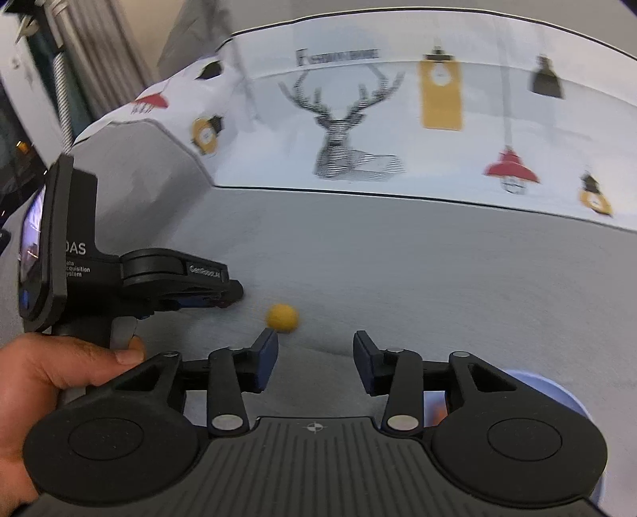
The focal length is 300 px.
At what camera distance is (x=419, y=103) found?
1.185 ft

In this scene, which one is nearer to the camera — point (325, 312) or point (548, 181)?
point (325, 312)

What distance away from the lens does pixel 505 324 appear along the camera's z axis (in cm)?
22.0

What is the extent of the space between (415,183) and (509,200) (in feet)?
0.41

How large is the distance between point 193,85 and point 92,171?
239mm

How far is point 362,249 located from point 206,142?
289 millimetres

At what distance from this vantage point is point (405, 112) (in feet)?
1.22

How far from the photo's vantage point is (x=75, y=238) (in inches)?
4.59

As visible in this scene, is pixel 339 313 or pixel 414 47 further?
pixel 414 47

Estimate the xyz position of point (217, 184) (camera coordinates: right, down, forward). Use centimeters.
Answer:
(-15.2, -12.7, 42.6)

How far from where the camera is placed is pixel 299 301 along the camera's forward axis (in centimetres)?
28.2

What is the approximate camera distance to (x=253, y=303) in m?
0.29

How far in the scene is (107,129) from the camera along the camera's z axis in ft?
1.05

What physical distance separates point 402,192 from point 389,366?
29.3 cm

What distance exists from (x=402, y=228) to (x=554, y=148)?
272 millimetres

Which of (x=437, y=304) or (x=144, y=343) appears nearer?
(x=437, y=304)

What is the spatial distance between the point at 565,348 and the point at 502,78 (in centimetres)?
35.6

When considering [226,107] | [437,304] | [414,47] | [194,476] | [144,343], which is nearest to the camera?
[194,476]

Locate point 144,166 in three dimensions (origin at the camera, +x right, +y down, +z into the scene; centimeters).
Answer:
(-21.6, -12.7, 31.5)

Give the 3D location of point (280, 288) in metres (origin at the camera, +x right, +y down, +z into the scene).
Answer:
(-0.036, 0.021, 0.296)

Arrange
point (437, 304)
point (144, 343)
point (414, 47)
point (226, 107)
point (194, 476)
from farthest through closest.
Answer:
point (226, 107) → point (414, 47) → point (144, 343) → point (437, 304) → point (194, 476)

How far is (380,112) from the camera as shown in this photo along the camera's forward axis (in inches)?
15.25

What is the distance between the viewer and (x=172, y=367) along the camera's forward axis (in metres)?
0.08
